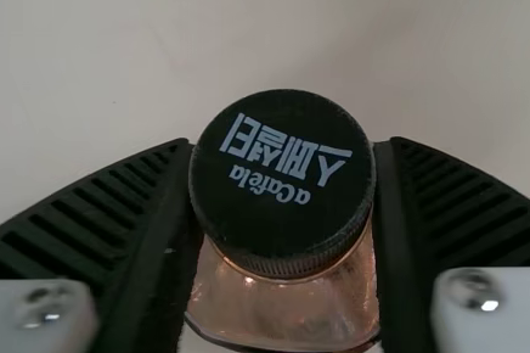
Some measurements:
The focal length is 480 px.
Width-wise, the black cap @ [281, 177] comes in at 39 millimetres.
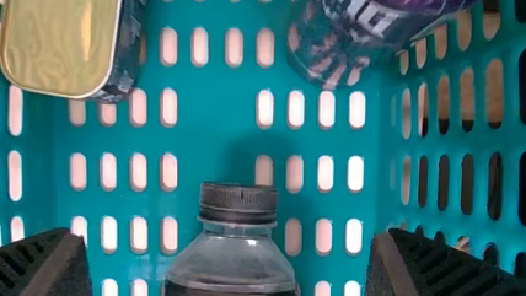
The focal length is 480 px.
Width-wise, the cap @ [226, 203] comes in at 18 millimetres.
